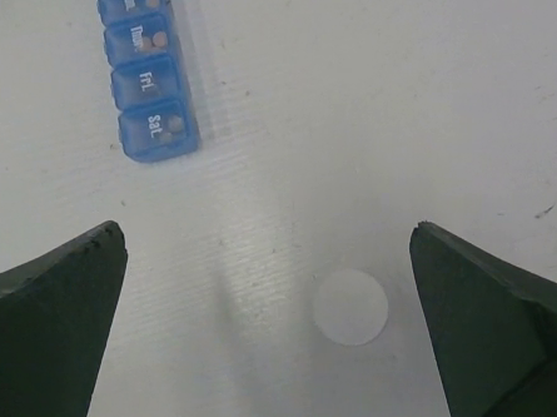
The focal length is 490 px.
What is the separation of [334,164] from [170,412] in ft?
0.526

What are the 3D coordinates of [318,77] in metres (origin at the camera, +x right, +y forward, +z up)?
(0.024, 0.292, 0.080)

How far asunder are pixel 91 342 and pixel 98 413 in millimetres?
163

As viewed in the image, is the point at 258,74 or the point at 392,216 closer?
the point at 392,216

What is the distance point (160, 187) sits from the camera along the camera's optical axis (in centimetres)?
28.4

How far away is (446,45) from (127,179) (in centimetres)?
20.9

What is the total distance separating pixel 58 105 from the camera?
0.974ft

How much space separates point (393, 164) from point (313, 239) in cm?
6.3

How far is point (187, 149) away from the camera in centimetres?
27.8

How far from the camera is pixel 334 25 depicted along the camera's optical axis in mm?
298

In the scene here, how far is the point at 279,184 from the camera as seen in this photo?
0.280 m

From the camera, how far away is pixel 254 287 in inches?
10.64

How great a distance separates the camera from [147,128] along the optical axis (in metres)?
0.267

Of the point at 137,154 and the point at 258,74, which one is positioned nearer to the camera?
the point at 137,154

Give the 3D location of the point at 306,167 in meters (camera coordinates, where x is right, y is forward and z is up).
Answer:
(0.016, 0.282, 0.024)

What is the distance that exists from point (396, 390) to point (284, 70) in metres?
0.190

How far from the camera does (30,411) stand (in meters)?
0.094

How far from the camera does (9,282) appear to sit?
9.6cm

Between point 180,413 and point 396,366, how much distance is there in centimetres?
11.5

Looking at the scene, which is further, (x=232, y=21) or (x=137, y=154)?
(x=232, y=21)

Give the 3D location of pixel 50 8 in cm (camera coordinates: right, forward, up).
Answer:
(-15.1, 31.1, 13.2)
